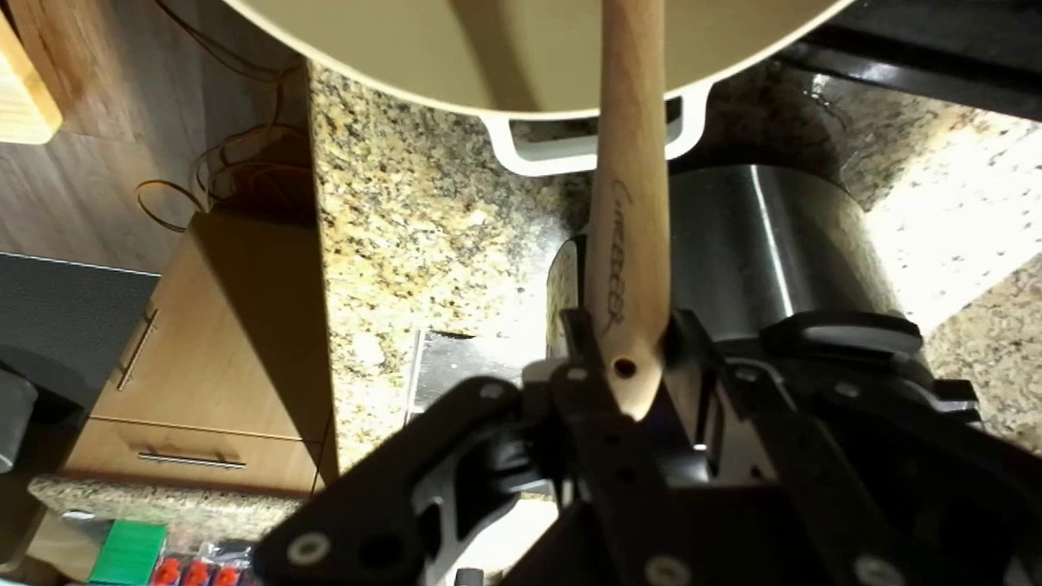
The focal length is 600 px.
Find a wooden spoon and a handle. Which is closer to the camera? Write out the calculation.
Wooden spoon: pixel (628, 245), depth ≈ 16.4 cm
Handle: pixel (566, 155), depth ≈ 23.6 cm
Compare the depths: 16.4 < 23.6
Answer: wooden spoon
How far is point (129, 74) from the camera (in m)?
1.398
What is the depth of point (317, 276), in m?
1.580
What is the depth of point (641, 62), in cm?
16.9
